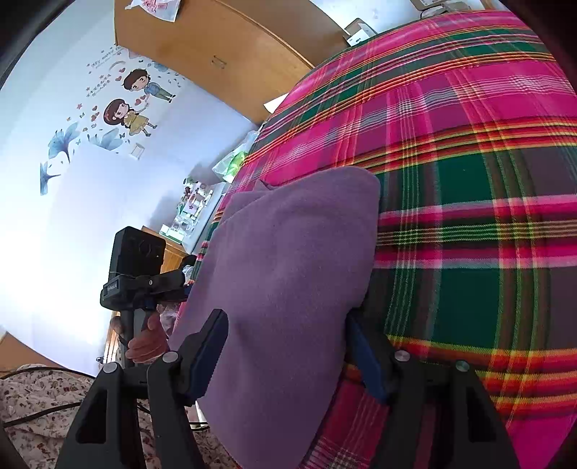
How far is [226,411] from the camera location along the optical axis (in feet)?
0.363

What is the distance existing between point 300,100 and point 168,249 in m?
1.173

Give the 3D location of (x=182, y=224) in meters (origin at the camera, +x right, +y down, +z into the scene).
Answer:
(-0.560, -0.154, 1.089)

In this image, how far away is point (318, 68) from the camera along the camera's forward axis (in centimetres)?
42.4

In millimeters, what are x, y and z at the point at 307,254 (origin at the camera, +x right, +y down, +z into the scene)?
(11, 0, 116)

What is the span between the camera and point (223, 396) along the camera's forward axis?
117 mm

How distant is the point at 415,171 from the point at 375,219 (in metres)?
0.054

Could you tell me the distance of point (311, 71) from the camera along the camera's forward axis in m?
0.456

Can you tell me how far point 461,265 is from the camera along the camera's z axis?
86mm

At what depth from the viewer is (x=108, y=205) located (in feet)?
3.604

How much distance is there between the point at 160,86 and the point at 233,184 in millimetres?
1496

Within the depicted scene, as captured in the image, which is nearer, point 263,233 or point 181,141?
point 263,233

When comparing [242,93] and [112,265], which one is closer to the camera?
[112,265]

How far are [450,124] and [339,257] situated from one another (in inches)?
5.48

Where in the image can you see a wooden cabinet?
[216, 61]

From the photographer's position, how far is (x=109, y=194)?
109.2cm

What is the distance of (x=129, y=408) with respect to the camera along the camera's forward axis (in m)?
0.055

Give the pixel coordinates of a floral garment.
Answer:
[36,408]

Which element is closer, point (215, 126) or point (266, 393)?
point (266, 393)
